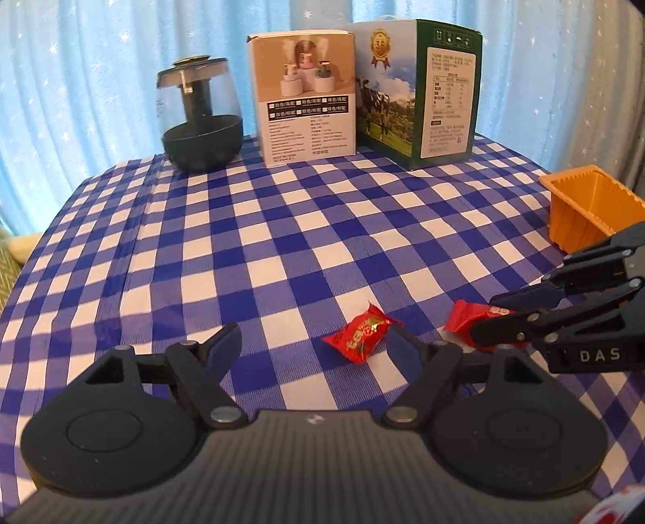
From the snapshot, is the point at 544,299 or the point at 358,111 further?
the point at 358,111

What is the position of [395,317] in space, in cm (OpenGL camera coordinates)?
(5.7, -4.4, -20.3)

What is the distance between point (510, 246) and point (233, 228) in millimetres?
277

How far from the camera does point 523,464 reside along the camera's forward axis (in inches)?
1.43

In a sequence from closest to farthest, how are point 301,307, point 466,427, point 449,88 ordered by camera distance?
point 466,427
point 301,307
point 449,88

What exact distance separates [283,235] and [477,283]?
17.6cm

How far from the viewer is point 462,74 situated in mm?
308

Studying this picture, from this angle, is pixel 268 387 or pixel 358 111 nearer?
pixel 268 387

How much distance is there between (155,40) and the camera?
0.47m

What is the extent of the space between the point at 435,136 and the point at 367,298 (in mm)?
265

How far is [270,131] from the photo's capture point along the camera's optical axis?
0.37 meters

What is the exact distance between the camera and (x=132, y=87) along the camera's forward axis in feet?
1.78

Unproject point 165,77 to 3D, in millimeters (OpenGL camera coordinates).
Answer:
(-200, 239, -319)

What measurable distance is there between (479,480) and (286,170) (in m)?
0.38

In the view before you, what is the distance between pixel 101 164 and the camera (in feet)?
2.19

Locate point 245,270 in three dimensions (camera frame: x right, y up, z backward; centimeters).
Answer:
(-5.6, -1.3, -24.2)

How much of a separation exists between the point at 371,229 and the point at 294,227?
73mm

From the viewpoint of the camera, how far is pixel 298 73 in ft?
1.09

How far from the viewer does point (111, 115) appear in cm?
58.1

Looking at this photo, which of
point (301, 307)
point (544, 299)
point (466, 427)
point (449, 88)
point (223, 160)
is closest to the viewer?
point (466, 427)

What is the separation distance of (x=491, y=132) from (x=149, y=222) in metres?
0.85

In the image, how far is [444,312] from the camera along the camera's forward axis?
0.20 m
